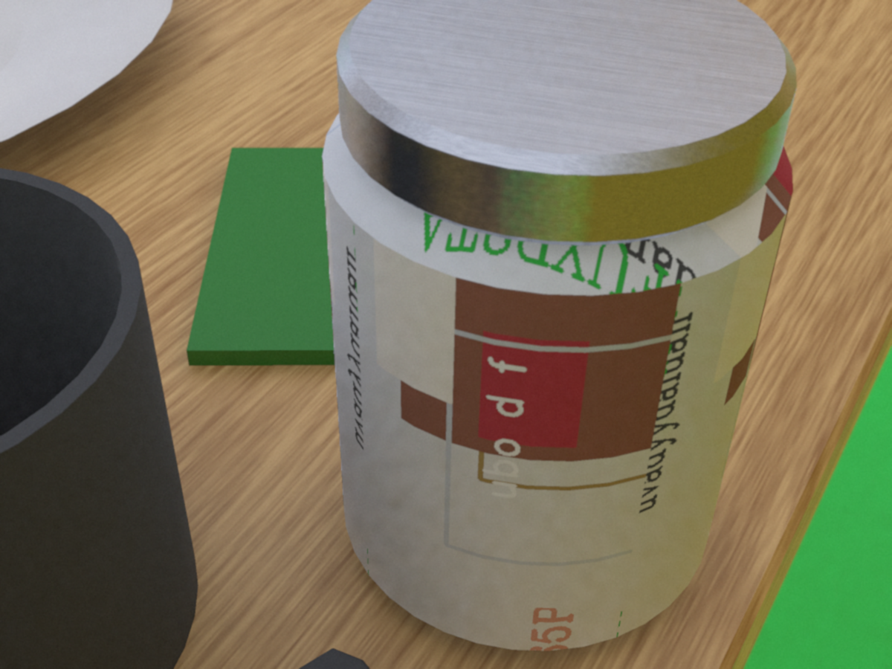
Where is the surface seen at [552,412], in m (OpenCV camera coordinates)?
(0.016, 0.012, 0.181)

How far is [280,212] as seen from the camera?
333mm

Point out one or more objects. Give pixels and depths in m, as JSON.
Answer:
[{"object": "jar", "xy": [548, 298], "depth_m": 0.167}]

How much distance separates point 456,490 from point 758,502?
9.2 centimetres

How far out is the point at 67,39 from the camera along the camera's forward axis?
0.402 metres

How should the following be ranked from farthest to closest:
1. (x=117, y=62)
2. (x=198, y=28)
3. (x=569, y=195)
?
1. (x=198, y=28)
2. (x=117, y=62)
3. (x=569, y=195)

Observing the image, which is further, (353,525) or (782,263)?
(782,263)

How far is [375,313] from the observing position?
0.610 feet

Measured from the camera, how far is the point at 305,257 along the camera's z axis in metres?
0.317

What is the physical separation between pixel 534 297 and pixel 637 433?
0.112 ft

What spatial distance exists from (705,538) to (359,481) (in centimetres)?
7.0

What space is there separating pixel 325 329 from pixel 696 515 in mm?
114

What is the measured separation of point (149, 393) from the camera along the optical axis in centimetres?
19.4

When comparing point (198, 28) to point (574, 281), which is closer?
point (574, 281)

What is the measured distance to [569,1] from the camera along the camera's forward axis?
0.194m

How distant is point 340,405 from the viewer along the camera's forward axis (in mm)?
219

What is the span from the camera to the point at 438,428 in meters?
0.190

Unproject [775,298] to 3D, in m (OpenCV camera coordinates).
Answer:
(0.088, -0.010, 0.315)
